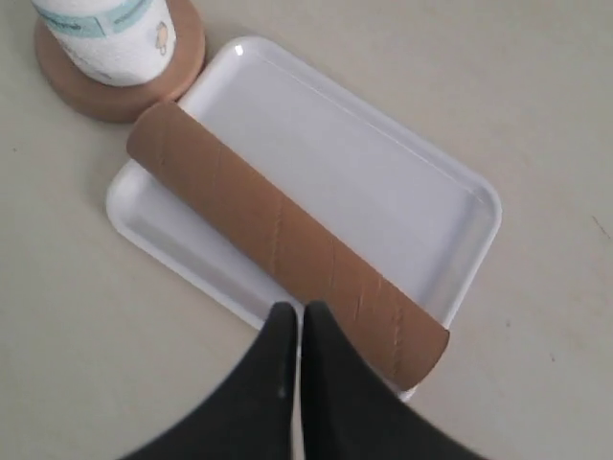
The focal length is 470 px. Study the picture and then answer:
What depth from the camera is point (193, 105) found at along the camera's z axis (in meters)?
0.376

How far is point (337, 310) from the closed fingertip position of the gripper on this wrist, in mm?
192

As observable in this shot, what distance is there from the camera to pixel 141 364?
1.066 ft

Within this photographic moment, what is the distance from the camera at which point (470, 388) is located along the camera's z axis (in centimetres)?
34.7

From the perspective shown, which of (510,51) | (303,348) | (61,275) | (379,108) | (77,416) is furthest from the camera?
(510,51)

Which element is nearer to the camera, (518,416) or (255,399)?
(255,399)

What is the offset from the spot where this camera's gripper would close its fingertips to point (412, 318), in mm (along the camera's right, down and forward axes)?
(70, 38, 186)

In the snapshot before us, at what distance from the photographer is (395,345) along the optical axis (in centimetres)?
30.1

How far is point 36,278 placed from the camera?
335 millimetres

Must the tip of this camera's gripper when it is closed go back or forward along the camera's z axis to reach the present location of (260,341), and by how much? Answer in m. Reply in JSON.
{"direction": "back", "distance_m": 0.026}

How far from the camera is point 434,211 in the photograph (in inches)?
15.14

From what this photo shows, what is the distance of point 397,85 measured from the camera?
0.419 meters

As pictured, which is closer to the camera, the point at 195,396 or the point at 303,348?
the point at 303,348

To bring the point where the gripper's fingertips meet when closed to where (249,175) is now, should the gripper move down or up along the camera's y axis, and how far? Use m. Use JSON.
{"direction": "up", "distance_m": 0.055}

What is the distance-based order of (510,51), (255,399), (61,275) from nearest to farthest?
(255,399) → (61,275) → (510,51)

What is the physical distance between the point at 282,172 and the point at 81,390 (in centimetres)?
20.9

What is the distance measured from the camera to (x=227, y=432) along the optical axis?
2.53 inches

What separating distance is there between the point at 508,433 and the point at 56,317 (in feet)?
1.074

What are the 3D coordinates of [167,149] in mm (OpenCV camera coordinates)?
(-92, -41, 315)

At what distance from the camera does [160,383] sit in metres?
0.322

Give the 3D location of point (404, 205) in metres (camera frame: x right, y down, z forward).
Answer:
(0.081, -0.004, 0.384)

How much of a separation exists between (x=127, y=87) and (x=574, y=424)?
16.10 inches

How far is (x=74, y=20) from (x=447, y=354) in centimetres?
33.3

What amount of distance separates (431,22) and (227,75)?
19.9cm

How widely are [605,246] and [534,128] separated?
0.376ft

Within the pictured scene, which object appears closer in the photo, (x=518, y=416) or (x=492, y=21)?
(x=518, y=416)

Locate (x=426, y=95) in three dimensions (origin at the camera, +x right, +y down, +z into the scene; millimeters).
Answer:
(108, -101, 420)
